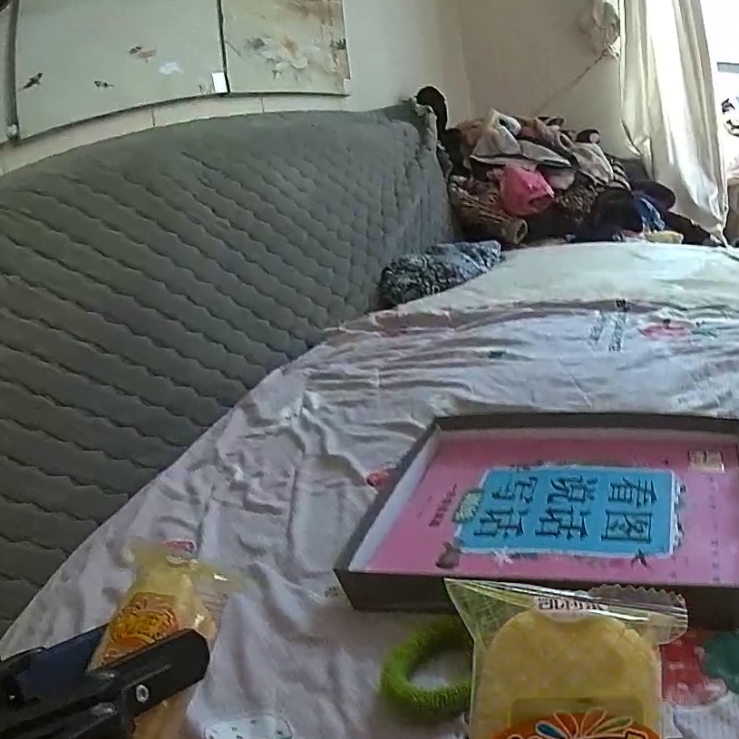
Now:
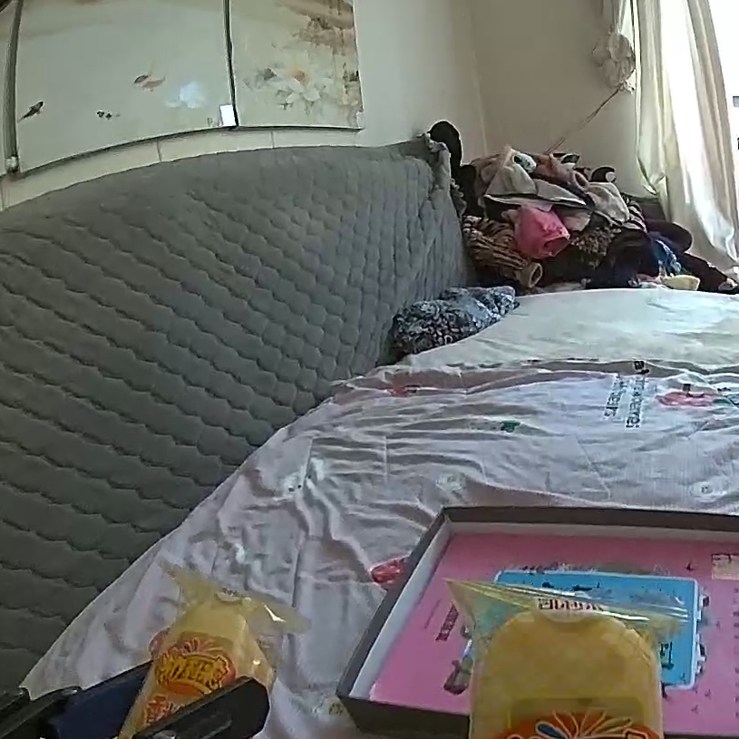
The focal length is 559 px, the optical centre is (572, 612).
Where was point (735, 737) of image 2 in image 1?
[710, 587]
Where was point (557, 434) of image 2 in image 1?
[541, 359]
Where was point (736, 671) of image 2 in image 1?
[712, 543]
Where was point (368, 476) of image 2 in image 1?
[362, 401]
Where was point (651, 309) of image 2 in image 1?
[634, 260]
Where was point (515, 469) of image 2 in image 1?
[502, 387]
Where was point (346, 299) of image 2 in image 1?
[337, 253]
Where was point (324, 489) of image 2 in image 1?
[319, 415]
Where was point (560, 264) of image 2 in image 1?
[545, 221]
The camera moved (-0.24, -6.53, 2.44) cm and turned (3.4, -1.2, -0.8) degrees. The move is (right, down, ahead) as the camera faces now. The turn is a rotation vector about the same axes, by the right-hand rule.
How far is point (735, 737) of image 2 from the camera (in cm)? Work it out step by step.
Same point in image 1: (710, 587)
Lens distortion: too large to triangulate
Estimated depth ≈ 30.1 cm
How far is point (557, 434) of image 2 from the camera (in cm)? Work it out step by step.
Same point in image 1: (541, 359)
Lens distortion: too large to triangulate
Estimated depth ≈ 64.4 cm
